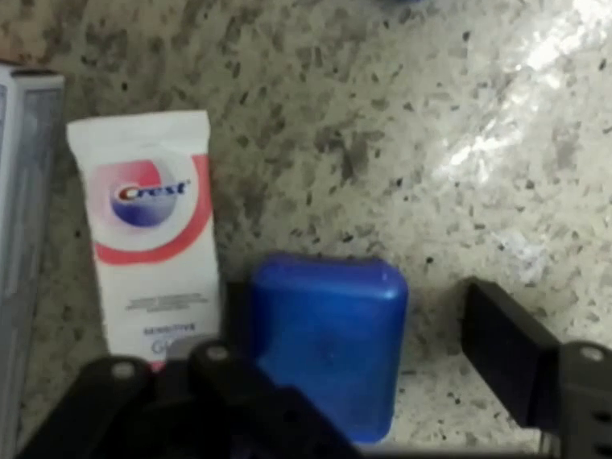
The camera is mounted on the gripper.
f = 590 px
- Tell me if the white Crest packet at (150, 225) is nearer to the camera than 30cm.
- Yes.
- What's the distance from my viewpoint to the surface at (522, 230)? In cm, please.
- About 16.6cm.
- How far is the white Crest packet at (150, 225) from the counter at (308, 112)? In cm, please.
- About 5.3cm.
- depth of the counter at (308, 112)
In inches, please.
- About 6.3in.
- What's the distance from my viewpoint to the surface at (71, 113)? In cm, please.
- About 15.8cm.
